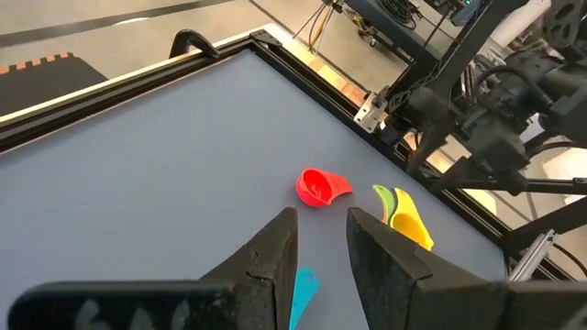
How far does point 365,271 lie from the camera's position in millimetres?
85

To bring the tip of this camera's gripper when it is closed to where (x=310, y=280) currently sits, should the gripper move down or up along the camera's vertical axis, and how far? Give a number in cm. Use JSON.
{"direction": "down", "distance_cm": 11.8}

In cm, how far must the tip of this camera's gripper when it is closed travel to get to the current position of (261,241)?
3.8

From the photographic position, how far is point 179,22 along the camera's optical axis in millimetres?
2164

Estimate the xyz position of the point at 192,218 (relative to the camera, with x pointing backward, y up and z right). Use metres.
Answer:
(-0.364, -0.062, -0.128)

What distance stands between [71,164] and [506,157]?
494 millimetres

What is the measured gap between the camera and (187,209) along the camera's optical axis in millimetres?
369

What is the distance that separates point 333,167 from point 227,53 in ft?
1.019

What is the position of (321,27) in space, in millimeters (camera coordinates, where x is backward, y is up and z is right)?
(-3069, 1453, 263)

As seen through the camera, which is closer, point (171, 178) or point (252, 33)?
point (171, 178)

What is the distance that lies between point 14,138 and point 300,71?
1.720 feet

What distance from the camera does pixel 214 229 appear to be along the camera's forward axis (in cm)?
36.9

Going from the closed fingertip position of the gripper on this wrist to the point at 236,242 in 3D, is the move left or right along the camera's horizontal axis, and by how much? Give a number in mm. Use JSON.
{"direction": "left", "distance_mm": 85}

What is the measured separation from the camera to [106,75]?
5.150 feet

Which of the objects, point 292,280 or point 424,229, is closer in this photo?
point 292,280

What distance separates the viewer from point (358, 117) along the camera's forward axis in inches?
26.20

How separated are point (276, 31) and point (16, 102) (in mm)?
1244

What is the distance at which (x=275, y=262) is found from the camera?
0.213 ft

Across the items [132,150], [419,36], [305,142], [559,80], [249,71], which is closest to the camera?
[559,80]

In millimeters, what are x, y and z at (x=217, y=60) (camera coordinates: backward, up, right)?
(-576, 208, -152)

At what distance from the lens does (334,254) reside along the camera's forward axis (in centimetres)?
43.3

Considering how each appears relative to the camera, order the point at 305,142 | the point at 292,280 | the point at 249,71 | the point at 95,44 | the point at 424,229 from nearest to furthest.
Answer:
the point at 292,280 → the point at 424,229 → the point at 305,142 → the point at 249,71 → the point at 95,44

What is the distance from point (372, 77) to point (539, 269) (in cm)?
272.0

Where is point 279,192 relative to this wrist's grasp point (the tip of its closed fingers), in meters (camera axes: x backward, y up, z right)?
(-0.344, -0.019, -0.036)

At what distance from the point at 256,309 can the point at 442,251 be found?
601 millimetres

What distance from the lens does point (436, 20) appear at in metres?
1.039

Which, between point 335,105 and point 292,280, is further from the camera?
point 335,105
